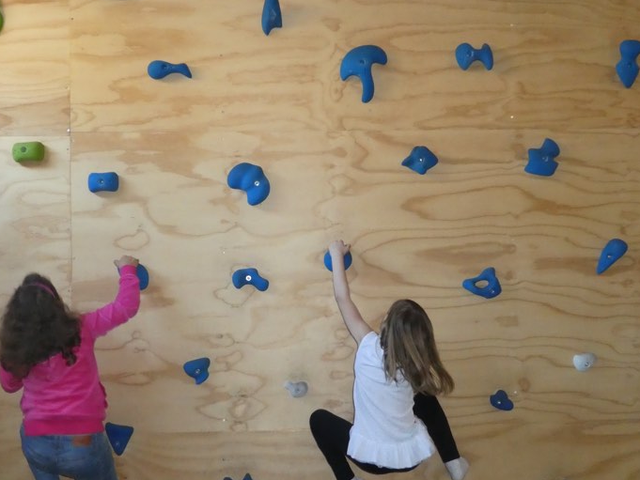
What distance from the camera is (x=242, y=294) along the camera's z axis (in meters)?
2.36

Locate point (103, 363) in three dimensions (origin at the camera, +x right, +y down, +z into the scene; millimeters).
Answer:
(-776, 442, 2312)

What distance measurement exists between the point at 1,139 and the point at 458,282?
1.74 meters

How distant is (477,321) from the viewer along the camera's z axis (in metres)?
2.44

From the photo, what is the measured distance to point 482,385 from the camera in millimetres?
2438

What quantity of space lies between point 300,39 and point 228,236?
766 mm

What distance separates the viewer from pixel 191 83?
2.38m

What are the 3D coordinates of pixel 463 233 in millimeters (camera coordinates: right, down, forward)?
(530, -23, 2450)

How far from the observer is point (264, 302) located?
93.1 inches

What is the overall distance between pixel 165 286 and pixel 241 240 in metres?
0.32

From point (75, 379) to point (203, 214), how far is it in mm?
717

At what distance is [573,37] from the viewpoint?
8.34 ft

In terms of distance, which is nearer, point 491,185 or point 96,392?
point 96,392

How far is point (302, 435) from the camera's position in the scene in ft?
7.76

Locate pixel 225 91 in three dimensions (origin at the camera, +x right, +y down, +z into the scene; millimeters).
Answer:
(-347, -539, 2386)

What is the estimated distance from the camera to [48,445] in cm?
201

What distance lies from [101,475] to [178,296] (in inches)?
25.5

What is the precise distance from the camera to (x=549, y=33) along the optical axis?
2533mm

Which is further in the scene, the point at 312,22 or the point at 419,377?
the point at 312,22

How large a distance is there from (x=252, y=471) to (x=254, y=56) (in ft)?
4.94

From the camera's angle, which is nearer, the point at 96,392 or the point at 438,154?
the point at 96,392
